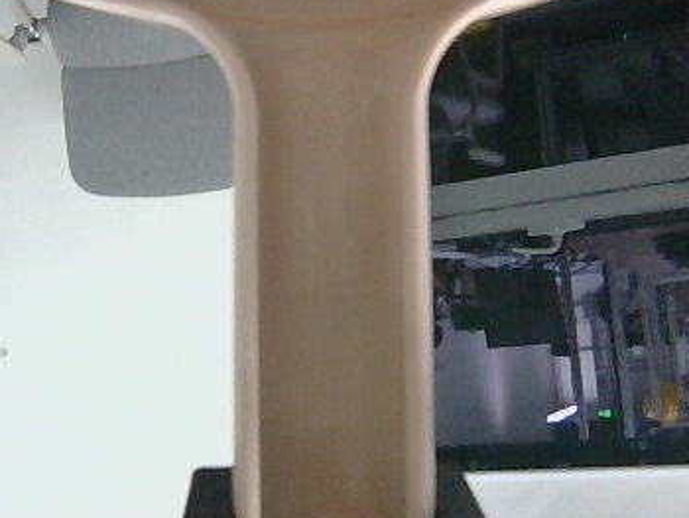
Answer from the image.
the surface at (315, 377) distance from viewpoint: 13.3 centimeters
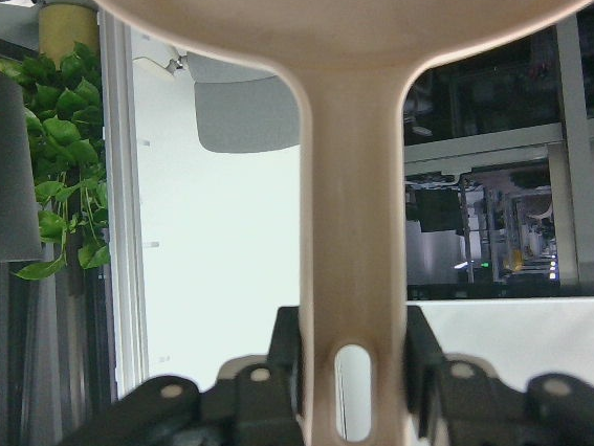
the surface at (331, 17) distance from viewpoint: 16.6 centimeters
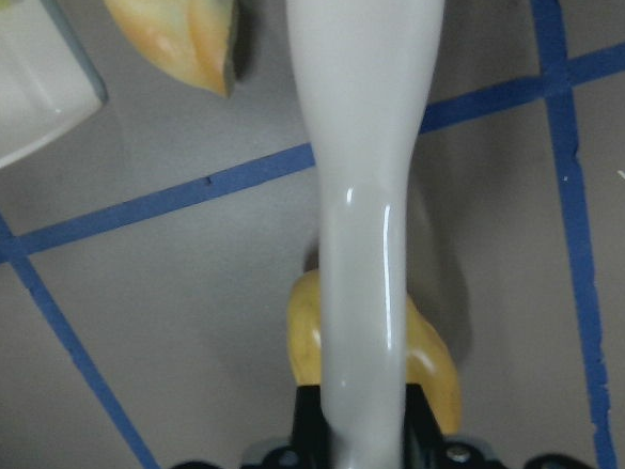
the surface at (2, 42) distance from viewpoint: 18.4 centimeters
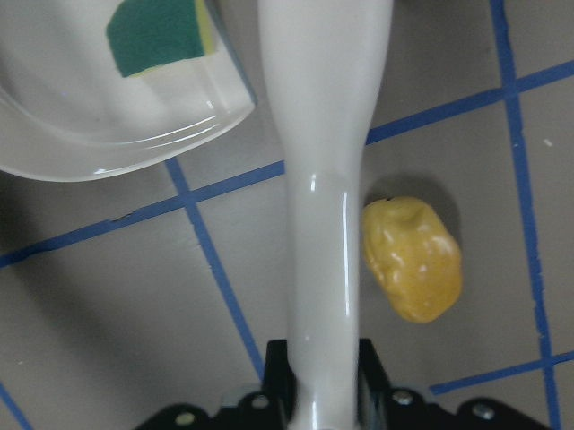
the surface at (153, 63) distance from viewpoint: 27.3 centimeters
